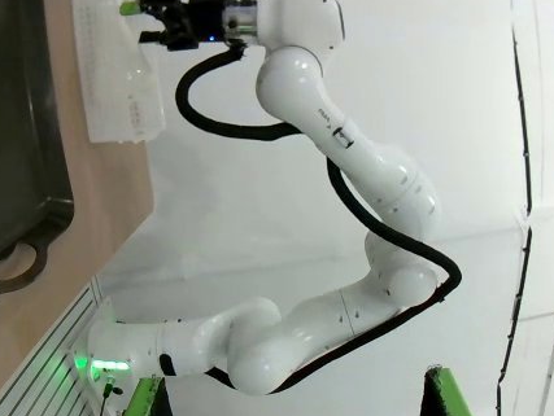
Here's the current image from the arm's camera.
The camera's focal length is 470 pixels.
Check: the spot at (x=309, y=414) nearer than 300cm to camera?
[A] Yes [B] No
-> A
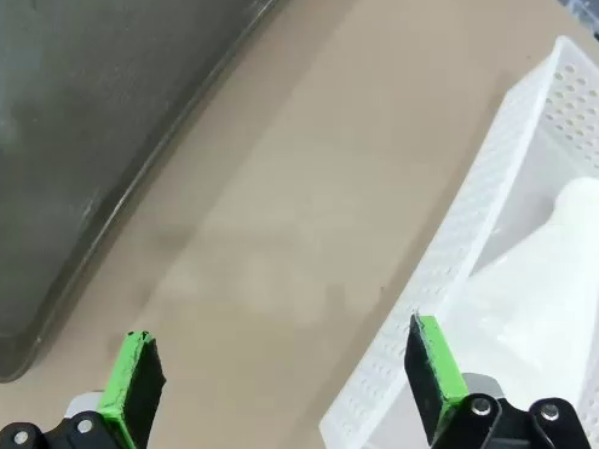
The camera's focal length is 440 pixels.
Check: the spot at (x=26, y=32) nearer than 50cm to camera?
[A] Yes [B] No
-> A
